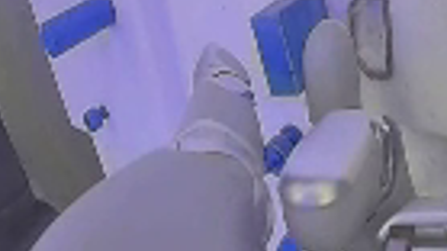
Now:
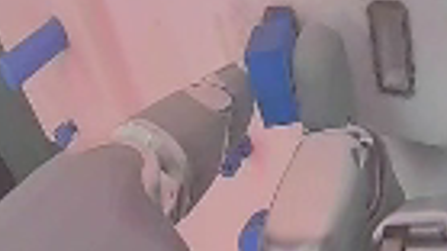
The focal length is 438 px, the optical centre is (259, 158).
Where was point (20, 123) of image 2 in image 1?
[42, 107]
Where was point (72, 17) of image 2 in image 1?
out of view
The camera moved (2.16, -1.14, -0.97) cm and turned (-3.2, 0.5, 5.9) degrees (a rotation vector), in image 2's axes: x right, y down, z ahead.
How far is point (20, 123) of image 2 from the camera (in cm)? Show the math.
Same point in image 1: (42, 107)
Lens distortion: too large to triangulate
Depth by eye ≈ 46.4 cm
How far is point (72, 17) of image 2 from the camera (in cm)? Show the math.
Same point in image 1: out of view, so can't triangulate
Depth by eye ≈ 21.1 cm
